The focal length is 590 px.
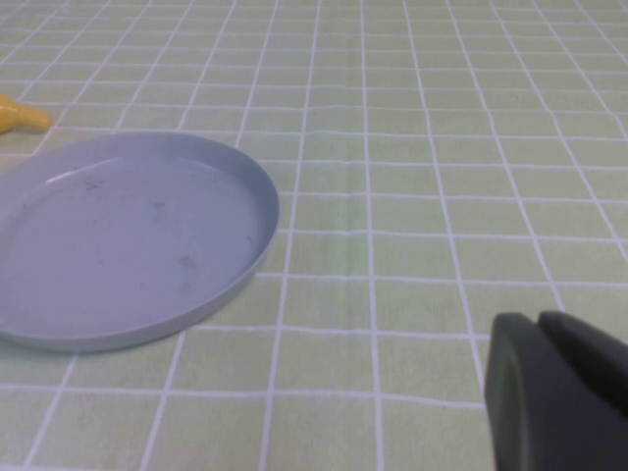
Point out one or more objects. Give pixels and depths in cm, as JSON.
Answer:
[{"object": "grey-blue plate", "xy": [117, 235], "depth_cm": 36.6}]

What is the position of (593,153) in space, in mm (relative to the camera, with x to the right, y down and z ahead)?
(218, -67, 452)

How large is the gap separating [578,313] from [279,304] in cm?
16.3

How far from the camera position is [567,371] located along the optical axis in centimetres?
9.1

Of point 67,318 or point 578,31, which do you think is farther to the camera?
point 578,31

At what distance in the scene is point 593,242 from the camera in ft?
1.218

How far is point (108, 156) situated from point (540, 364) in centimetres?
38.7

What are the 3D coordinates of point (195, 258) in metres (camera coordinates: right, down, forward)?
(-0.065, 0.010, 0.349)

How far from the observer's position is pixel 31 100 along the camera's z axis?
0.518 metres

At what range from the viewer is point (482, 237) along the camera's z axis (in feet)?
1.217

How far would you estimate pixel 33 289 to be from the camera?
32.9 cm

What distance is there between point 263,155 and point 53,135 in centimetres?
17.1

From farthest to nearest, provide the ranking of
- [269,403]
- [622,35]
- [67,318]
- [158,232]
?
[622,35], [158,232], [67,318], [269,403]

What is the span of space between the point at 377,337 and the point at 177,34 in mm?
458

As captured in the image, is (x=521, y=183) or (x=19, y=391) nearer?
(x=19, y=391)

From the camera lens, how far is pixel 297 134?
468 mm

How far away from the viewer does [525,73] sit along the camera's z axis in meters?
0.559

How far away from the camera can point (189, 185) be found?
40.7 centimetres
